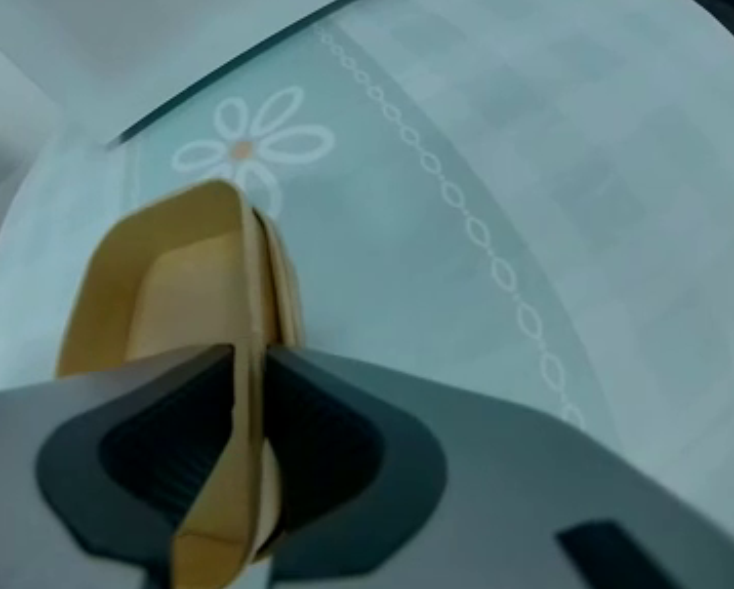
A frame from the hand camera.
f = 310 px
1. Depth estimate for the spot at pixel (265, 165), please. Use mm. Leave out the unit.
215
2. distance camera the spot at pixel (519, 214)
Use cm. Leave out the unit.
18.2
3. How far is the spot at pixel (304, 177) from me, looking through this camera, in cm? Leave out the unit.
20.8
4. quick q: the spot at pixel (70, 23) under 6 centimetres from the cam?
No
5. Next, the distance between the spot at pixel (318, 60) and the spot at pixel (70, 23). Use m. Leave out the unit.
0.243
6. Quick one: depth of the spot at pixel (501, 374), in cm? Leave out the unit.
16.5
